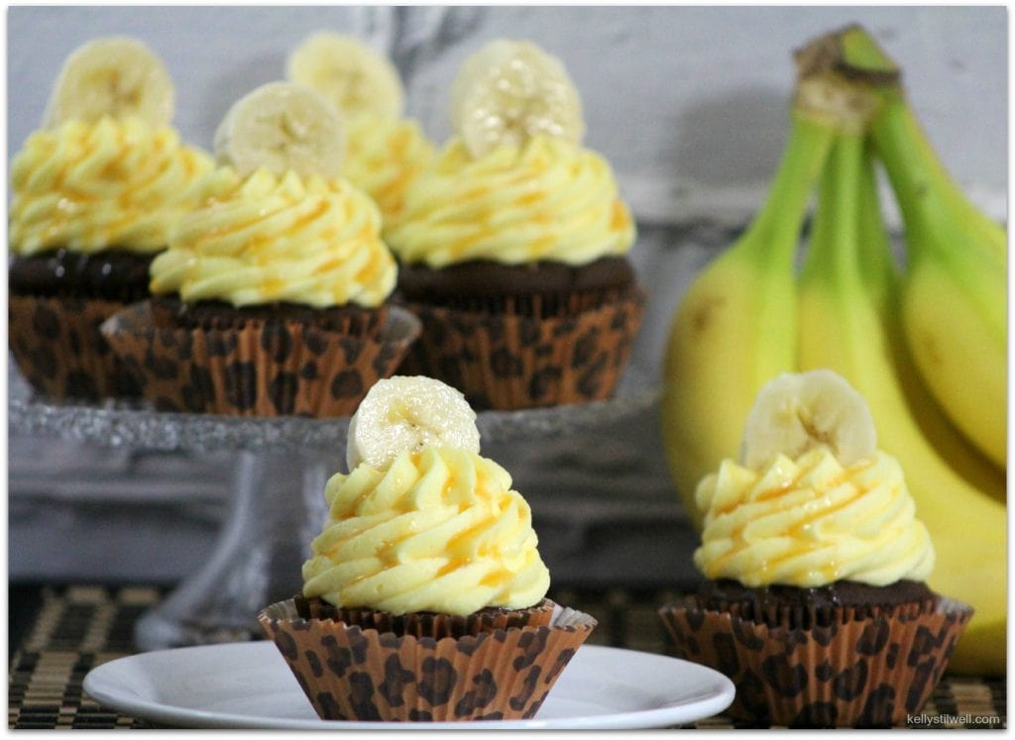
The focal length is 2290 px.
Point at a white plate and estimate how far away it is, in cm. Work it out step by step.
Position in the image: (287, 706)
Opposite edges: (84, 687), (729, 696)
Size in the image = √((729 − 84)² + (696 − 687)²) = 645 px
Actual size ≈ 16.4 cm
Depth = focal length × actual size ÷ size in the image = 2290 × 16.4 ÷ 645 = 58.2 cm
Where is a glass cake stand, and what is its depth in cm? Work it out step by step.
Position in the image: (262, 490)
Opposite edges: (13, 429), (658, 394)
Size in the image = √((658 − 13)² + (429 − 394)²) = 646 px
Actual size ≈ 19.7 cm
Depth = focal length × actual size ÷ size in the image = 2290 × 19.7 ÷ 646 = 69.8 cm
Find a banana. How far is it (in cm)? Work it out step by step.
Position in the image: (900, 435)
Opposite edges: (836, 147), (1002, 670)
Size in the image = √((1002 − 836)² + (670 − 147)²) = 549 px
Actual size ≈ 16.7 cm
Depth = focal length × actual size ÷ size in the image = 2290 × 16.7 ÷ 549 = 69.7 cm
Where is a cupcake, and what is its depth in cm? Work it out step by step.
Position in the image: (517, 244)
Opposite edges: (503, 40), (530, 405)
Size in the image = √((530 − 503)² + (405 − 40)²) = 366 px
Actual size ≈ 11.1 cm
Depth = focal length × actual size ÷ size in the image = 2290 × 11.1 ÷ 366 = 69.5 cm
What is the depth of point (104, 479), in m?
0.781
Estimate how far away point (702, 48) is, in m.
0.780
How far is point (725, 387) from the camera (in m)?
0.702
